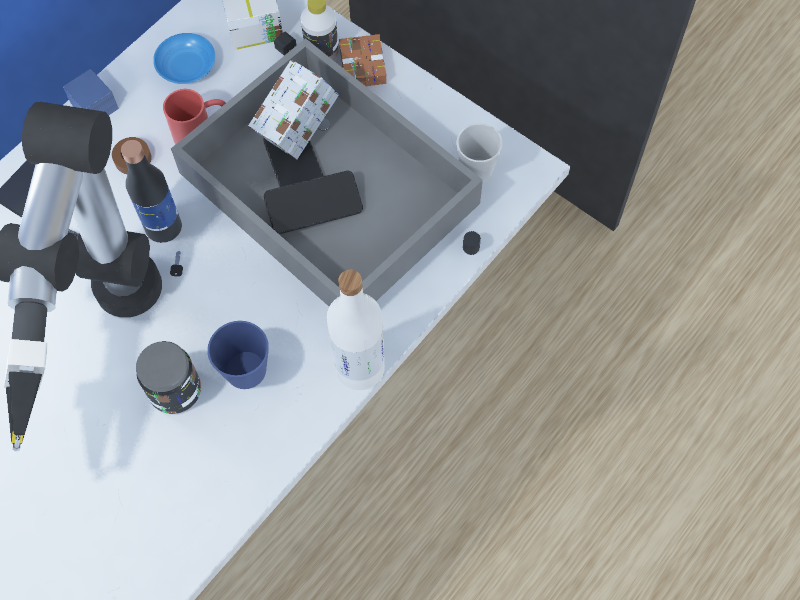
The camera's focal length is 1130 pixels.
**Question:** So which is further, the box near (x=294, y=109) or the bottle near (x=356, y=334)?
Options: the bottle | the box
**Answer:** the box

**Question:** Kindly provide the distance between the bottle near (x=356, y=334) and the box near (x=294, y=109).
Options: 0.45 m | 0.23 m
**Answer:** 0.45 m

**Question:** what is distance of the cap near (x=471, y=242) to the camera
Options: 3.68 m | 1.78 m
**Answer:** 1.78 m

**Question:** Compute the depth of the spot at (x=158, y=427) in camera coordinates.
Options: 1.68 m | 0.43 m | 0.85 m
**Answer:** 1.68 m

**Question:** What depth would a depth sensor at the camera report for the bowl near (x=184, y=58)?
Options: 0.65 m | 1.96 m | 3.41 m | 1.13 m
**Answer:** 1.96 m

